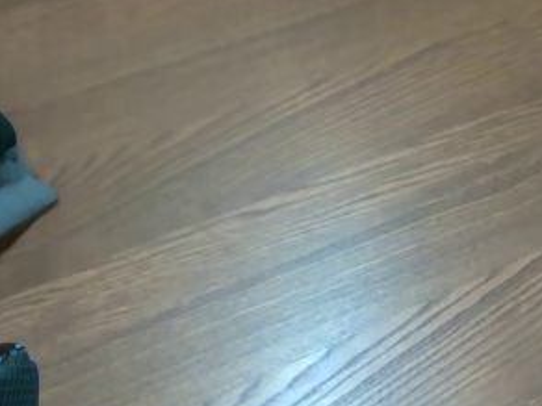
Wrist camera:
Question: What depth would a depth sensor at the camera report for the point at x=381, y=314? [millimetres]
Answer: Approximately 572 mm

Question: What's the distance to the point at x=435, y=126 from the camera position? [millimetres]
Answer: Approximately 665 mm

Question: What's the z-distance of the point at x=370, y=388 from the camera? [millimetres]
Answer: Approximately 542 mm

